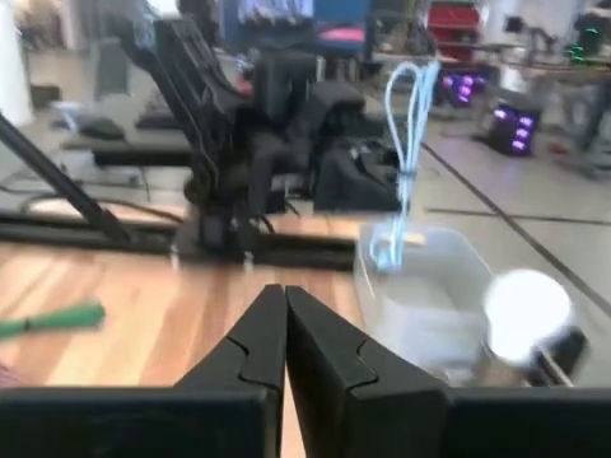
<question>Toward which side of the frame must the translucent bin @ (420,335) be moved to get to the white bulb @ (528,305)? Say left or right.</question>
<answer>Right</answer>
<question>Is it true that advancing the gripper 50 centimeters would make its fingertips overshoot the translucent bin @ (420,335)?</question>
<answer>Yes</answer>
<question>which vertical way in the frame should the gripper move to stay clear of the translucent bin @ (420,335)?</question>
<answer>Up</answer>
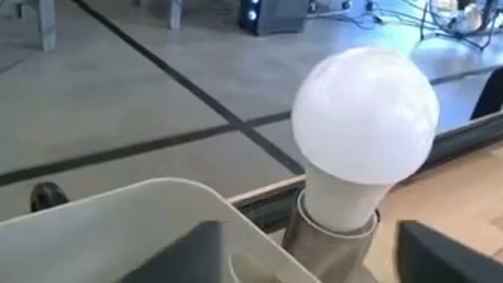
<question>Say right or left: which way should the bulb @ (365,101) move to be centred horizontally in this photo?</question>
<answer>Left</answer>
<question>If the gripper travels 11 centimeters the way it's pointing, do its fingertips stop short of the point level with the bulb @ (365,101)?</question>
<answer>No</answer>
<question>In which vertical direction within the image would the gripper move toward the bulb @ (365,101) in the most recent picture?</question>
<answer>Up</answer>
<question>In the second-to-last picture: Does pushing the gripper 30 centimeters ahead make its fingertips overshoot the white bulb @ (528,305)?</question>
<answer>Yes</answer>
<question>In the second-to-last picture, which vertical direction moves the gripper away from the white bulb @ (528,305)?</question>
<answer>Up</answer>
